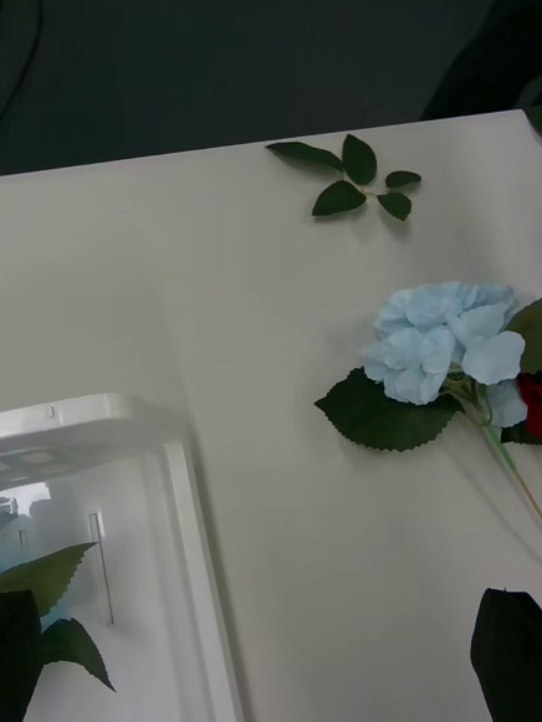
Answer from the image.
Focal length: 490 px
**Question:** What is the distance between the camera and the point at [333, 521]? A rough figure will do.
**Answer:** Depth: 38 cm.

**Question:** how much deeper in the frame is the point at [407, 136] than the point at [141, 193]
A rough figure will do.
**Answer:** Just about 7 cm.

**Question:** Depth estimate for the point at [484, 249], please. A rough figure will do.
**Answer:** Looks like 47 cm.

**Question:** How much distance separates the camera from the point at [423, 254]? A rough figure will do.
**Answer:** It's 46 cm away.

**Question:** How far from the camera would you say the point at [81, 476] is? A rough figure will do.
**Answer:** About 35 cm from the camera.

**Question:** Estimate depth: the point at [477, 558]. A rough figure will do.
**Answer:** Close to 39 cm.

